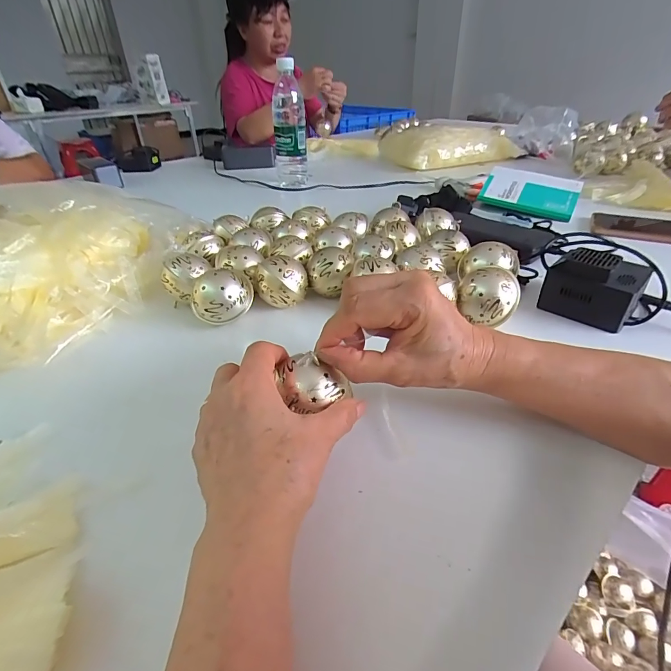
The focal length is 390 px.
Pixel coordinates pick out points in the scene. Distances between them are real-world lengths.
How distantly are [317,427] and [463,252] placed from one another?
1.039 feet

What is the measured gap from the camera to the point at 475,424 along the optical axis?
28.5cm

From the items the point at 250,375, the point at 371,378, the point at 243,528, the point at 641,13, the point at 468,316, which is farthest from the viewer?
the point at 641,13

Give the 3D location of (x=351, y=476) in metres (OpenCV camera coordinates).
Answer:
(0.010, 0.090, 0.249)

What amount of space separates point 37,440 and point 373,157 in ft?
3.414

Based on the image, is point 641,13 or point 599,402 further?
point 641,13

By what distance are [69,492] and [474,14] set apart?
734mm

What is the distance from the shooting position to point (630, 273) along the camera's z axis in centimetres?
37.7

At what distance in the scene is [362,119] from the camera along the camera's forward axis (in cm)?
166.4

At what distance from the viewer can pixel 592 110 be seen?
100.7 cm

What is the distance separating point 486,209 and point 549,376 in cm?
49.9

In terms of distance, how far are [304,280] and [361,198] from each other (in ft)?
1.713

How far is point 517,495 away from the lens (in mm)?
241

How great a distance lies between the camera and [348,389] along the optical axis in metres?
0.263

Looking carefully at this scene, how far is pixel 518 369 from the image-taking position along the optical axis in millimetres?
257

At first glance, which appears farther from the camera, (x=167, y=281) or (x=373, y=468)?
(x=167, y=281)

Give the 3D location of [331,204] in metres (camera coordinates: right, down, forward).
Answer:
(-0.009, -0.290, 0.862)

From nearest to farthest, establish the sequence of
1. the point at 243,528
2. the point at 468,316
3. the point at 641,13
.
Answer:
1. the point at 243,528
2. the point at 468,316
3. the point at 641,13

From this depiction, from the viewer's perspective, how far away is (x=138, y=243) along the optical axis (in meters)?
0.495

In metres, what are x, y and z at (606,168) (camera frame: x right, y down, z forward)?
(0.589, -0.364, 0.850)

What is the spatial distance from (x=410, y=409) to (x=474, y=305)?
0.132m

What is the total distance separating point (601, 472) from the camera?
250mm
